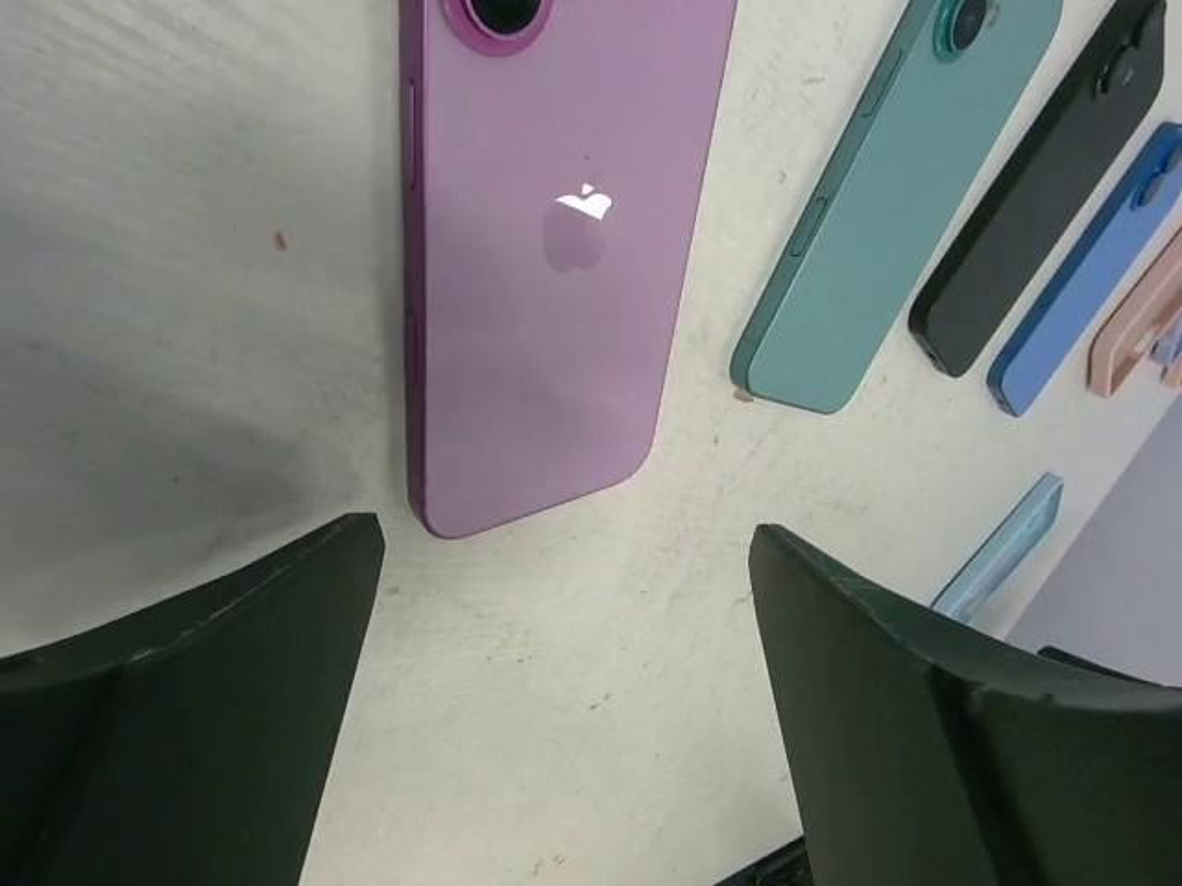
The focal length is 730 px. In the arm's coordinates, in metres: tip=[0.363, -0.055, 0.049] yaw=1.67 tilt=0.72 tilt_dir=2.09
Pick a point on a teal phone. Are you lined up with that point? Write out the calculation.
Teal phone: pixel (950, 78)
Going straight down, the gripper lands at: (481, 462)
Offset right in the image ≈ 0.159 m
Offset up in the image ≈ 0.070 m
Image right, in the arm's axes = (cos(yaw), sin(yaw)) = (cos(1.67), sin(1.67)) = (-0.099, 0.995)
Image up, in the arm's axes = (-sin(yaw), cos(yaw)) = (-0.995, -0.099)
Move = offset right × image right + offset up × image up = 0.159 × (-0.099, 0.995) + 0.070 × (-0.995, -0.099) = (-0.085, 0.151) m
Target = tip + move = (0.363, -0.055) + (-0.085, 0.151) = (0.278, 0.096) m
Length of the move = √((-0.085)² + 0.151²) = 0.173 m
Lined up (within 0.02 m)? 0.173 ≥ 0.02, so no
